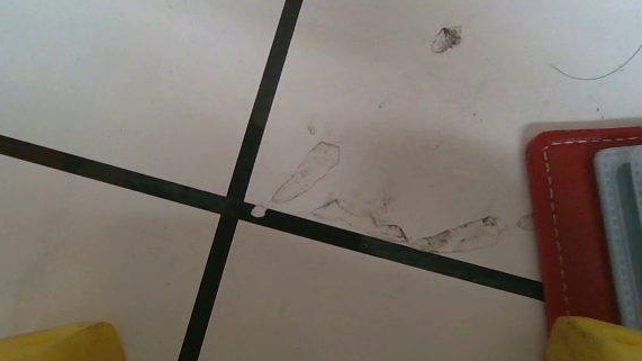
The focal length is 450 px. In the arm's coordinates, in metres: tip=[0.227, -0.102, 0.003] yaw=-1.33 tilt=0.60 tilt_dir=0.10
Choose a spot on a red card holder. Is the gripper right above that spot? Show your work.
Red card holder: pixel (559, 155)
Where the gripper would land: (330, 336)
Offset right in the image ≈ 0.051 m
Offset up in the image ≈ 0.040 m
Image right, in the arm's axes = (cos(yaw), sin(yaw)) = (cos(-1.33), sin(-1.33)) = (0.238, -0.971)
Image up, in the arm's axes = (-sin(yaw), cos(yaw)) = (0.971, 0.238)
Move = offset right * image right + offset up * image up = 0.051 * (0.238, -0.971) + 0.040 * (0.971, 0.238) = (0.051, -0.040) m
Target = tip + move = (0.227, -0.102) + (0.051, -0.040) = (0.278, -0.142) m
Distance to move = sqrt(0.051^2 + (-0.040)^2) = 0.065 m
Lined up (within 0.02 m)? 0.065 >= 0.02, so no
